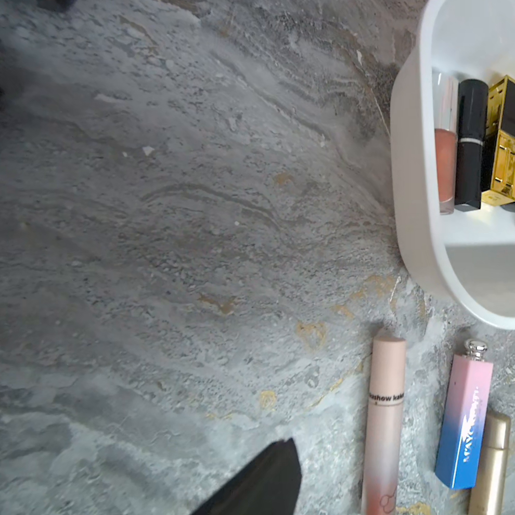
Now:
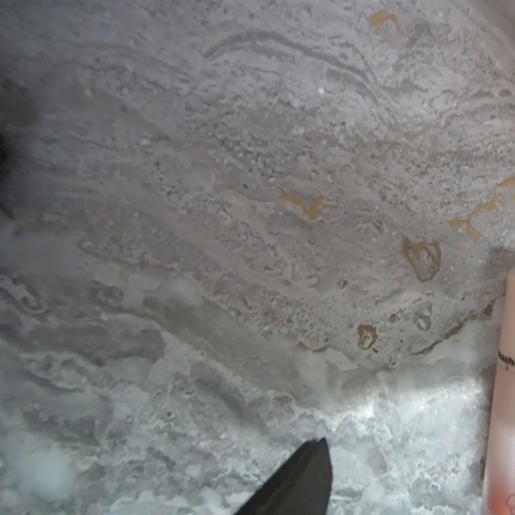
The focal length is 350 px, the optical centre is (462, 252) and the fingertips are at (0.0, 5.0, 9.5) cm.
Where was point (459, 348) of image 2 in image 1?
[340, 397]
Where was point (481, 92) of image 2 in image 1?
[351, 223]
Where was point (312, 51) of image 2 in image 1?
[231, 197]
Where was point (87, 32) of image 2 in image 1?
[30, 180]
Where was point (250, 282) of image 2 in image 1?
[167, 368]
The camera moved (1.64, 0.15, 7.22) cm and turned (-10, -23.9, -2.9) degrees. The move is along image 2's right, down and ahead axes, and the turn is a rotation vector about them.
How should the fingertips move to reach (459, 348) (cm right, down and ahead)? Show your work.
Match in image 1: (340, 397)
Lens distortion: small
Corrected for the turn = (340, 397) rotated by (10, 23.9, 2.9) degrees = (488, 321)
Disparity in x = 488 − 459 = 29 px
Pixels from centre = 488 − 462 = 26 px
Depth = (focal length × move right − pixels from centre × move ahead) / disparity = (350 × 1.64 − 26 × 7.22) / 29 = (574 − 187.72) / 29 = 386.28 / 29 = 13.3 cm
Right of the camera ≈ -0.1 cm
Down from the camera ≈ 3.4 cm
Offset = (right, down, depth) − fingertips = (-0.1, 3.4, 13.3) − (0.0, 5.0, 9.5) = (-0.1, -1.6, 3.8) cm
Would closing now pinch that exact spot? no
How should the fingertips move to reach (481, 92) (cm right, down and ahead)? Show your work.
Match in image 1: (351, 223)
Lens distortion: small, but non-square pixels can throw off triangulation
Depth ≈ 12.1 cm
Right of the camera ≈ 0.7 cm
Down from the camera ≈ -5.2 cm
Offset = (right, down, depth) − fingertips = (0.7, -5.2, 12.1) − (0.0, 5.0, 9.5) = (0.7, -10.2, 2.6) cm
Would closing now pinch that exact spot? no
